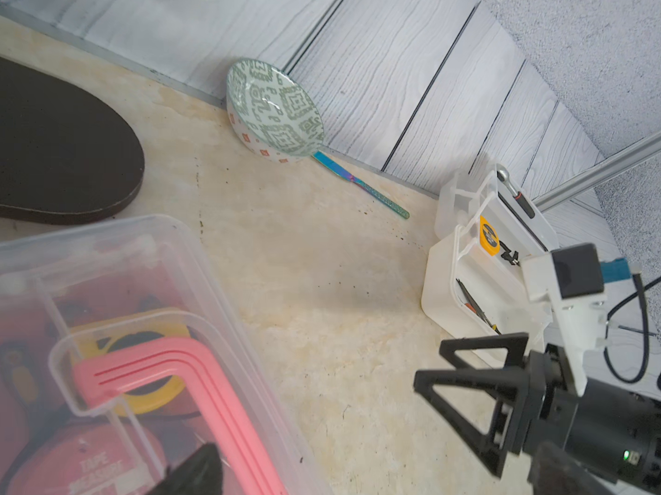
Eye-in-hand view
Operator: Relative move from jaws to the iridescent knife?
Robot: Reaching the iridescent knife means the fingers travel 5.6 cm to the left, 1.7 cm up and 42.2 cm forward.
